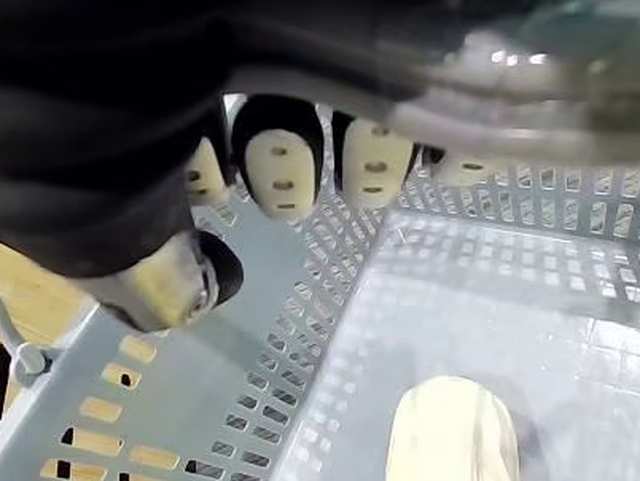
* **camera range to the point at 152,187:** 0.070 m
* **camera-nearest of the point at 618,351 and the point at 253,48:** the point at 253,48
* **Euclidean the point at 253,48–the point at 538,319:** 0.280 m
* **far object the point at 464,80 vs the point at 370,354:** the point at 370,354
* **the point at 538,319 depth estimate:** 0.295 m
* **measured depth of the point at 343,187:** 0.099 m
